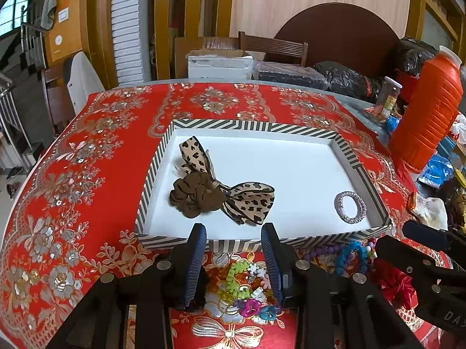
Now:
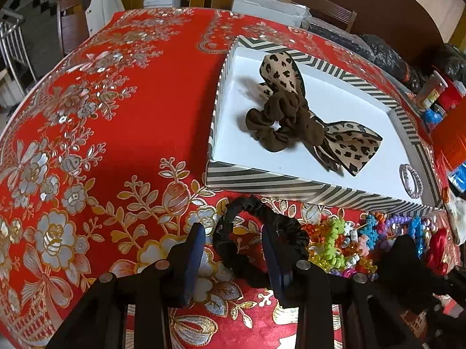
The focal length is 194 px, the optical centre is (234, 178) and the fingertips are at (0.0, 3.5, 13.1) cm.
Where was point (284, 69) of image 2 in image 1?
[194, 152]
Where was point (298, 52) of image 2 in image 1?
[223, 121]
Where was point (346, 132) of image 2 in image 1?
[243, 192]
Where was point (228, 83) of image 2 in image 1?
[164, 167]
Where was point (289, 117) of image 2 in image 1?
[191, 194]
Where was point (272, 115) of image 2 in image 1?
[179, 195]
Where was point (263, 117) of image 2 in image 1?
[175, 197]
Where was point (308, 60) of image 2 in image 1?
[234, 124]
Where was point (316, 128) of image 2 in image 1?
[212, 198]
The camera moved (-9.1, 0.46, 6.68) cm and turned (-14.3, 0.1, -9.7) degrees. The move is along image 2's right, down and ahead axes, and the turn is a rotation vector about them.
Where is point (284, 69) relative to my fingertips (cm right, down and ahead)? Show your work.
Match in image 1: (194, 152)
Lens distortion: too large to triangulate
Depth by eye ≈ 16.3 cm
Right of the camera ≈ 4.9 cm
Down from the camera ≈ -10.7 cm
From the fingertips = (right, down, depth) - fingertips = (4.9, -10.7, 16.3) - (0.0, 3.5, 13.1) = (4.9, -14.2, 3.2) cm
Between the fingers? no
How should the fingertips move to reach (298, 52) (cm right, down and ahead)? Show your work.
Match in image 1: (223, 121)
Lens distortion: too large to triangulate
Depth by eye ≈ 23.3 cm
Right of the camera ≈ 9.5 cm
Down from the camera ≈ -18.9 cm
From the fingertips = (right, down, depth) - fingertips = (9.5, -18.9, 23.3) - (0.0, 3.5, 13.1) = (9.5, -22.4, 10.2) cm
Between the fingers? no
